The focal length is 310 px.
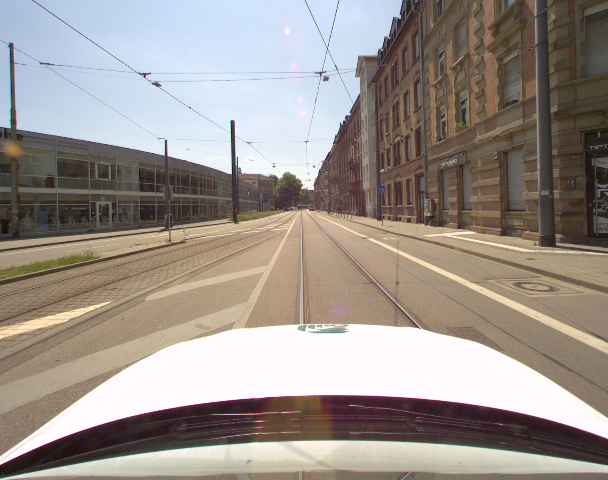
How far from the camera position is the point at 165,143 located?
2785 cm

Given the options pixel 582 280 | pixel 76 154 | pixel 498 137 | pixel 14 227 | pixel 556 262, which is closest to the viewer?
pixel 582 280

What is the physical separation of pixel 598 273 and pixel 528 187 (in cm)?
560

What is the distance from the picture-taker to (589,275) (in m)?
5.84

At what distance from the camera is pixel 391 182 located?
89.7 feet

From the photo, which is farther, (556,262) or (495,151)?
(495,151)

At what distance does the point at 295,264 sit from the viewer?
8.43 metres

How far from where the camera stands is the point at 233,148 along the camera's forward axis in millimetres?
39244

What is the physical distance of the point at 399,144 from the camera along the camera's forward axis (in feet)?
81.9

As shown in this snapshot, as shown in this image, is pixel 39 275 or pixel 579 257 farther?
pixel 39 275

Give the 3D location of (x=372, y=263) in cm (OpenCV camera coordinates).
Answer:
(185, 59, 835)

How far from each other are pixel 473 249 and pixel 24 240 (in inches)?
963

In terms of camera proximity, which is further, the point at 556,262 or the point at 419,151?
the point at 419,151

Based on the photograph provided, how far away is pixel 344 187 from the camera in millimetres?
58142

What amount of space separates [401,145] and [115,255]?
68.4 ft

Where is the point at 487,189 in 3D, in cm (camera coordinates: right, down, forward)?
(792, -214, 1289)

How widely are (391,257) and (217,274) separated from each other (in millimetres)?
4829

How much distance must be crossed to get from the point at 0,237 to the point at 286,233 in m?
18.9

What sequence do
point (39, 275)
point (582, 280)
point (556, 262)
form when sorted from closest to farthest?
point (582, 280) → point (556, 262) → point (39, 275)

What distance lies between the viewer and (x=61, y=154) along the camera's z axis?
2470cm

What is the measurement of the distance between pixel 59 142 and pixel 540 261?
29664mm

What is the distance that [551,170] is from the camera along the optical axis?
8725 mm

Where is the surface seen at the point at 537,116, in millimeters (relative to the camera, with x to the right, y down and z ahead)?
(7019, -3631, 8677)
